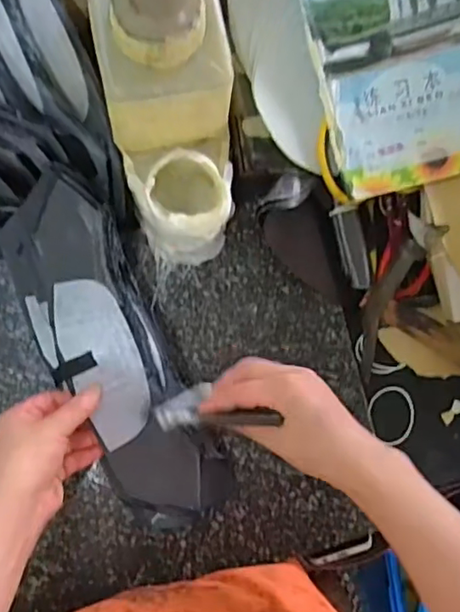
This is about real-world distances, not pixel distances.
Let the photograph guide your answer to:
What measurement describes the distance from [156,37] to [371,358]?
1.100 feet

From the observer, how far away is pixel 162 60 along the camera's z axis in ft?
1.476

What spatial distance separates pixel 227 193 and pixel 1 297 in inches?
9.03

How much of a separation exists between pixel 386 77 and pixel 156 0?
219 mm

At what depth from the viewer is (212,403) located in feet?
1.476

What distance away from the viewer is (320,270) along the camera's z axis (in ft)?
1.871

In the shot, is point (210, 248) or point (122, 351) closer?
point (122, 351)

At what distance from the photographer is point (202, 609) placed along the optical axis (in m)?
0.408

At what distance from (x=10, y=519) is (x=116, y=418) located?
0.130m

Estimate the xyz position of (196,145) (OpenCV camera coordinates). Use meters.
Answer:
(-0.031, -0.144, 0.541)

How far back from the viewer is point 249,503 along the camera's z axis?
53.9 cm

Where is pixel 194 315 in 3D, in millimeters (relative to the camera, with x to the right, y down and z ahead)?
(-34, 10, 554)

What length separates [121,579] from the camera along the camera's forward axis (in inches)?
20.35

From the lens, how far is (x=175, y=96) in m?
0.473

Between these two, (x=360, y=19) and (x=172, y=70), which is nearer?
(x=172, y=70)

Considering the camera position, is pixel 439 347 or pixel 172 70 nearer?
pixel 172 70

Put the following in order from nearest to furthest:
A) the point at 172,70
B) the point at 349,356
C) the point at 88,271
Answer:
the point at 172,70 < the point at 88,271 < the point at 349,356

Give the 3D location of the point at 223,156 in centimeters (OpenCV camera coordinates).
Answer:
(-0.7, -13.4, 54.0)

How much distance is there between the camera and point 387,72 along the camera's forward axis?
0.531m

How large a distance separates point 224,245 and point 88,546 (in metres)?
0.313

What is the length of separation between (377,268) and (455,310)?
84 millimetres

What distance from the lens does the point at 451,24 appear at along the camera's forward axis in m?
0.523

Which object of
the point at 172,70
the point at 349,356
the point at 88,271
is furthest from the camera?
the point at 349,356
